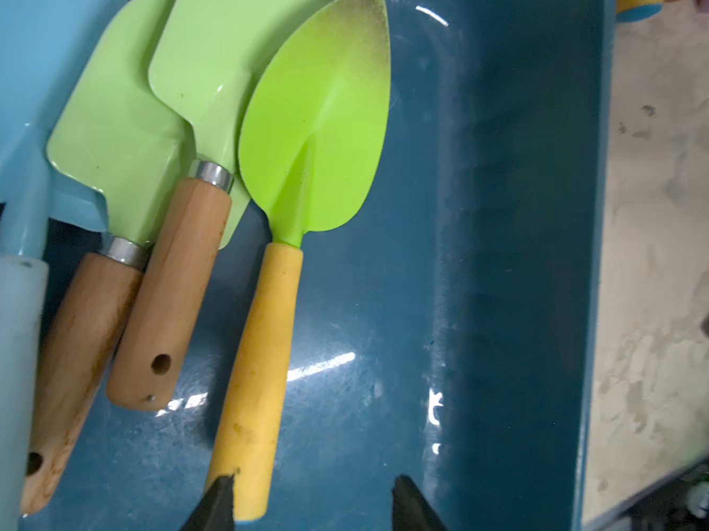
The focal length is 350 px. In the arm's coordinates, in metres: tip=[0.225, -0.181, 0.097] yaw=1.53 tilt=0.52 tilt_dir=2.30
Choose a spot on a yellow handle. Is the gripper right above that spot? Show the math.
Yellow handle: pixel (255, 395)
Where the gripper would land: (271, 384)
Error right in the picture ≈ -0.007 m
Error up in the picture ≈ -0.003 m
Picture right, in the arm's axes = (cos(yaw), sin(yaw)) = (cos(1.53), sin(1.53)) = (0.041, 0.999)
Picture up, in the arm's axes = (-sin(yaw), cos(yaw)) = (-0.999, 0.041)
Move = error right × picture right + error up × picture up = -0.007 × (0.041, 0.999) + (-0.003) × (-0.999, 0.041) = (0.003, -0.007) m
Goal = tip + move = (0.225, -0.181) + (0.003, -0.007) = (0.228, -0.188) m
Distance to move = √(0.003² + (-0.007)²) = 0.008 m
Lined up (within 0.02 m)? 0.008 < 0.02, so yes
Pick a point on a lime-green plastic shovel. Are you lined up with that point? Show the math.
Lime-green plastic shovel: pixel (315, 122)
Where the gripper would land: (271, 384)
Error right in the picture ≈ 0.024 m
Error up in the picture ≈ 0.100 m
Picture right, in the arm's axes = (cos(yaw), sin(yaw)) = (cos(1.53), sin(1.53)) = (0.041, 0.999)
Picture up, in the arm's axes = (-sin(yaw), cos(yaw)) = (-0.999, 0.041)
Move = error right × picture right + error up × picture up = 0.024 × (0.041, 0.999) + 0.100 × (-0.999, 0.041) = (-0.099, 0.028) m
Goal = tip + move = (0.225, -0.181) + (-0.099, 0.028) = (0.126, -0.153) m
Distance to move = √((-0.099)² + 0.028²) = 0.103 m
Lined up (within 0.02 m)? 0.103 ≥ 0.02, so no
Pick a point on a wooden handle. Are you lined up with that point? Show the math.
Wooden handle: pixel (171, 296)
Where the gripper would land: (271, 384)
Error right in the picture ≈ -0.035 m
Error up in the picture ≈ 0.036 m
Picture right, in the arm's axes = (cos(yaw), sin(yaw)) = (cos(1.53), sin(1.53)) = (0.041, 0.999)
Picture up, in the arm's axes = (-sin(yaw), cos(yaw)) = (-0.999, 0.041)
Move = error right × picture right + error up × picture up = -0.035 × (0.041, 0.999) + 0.036 × (-0.999, 0.041) = (-0.037, -0.033) m
Goal = tip + move = (0.225, -0.181) + (-0.037, -0.033) = (0.188, -0.214) m
Distance to move = √((-0.037)² + (-0.033)²) = 0.050 m
Lined up (within 0.02 m)? 0.050 ≥ 0.02, so no
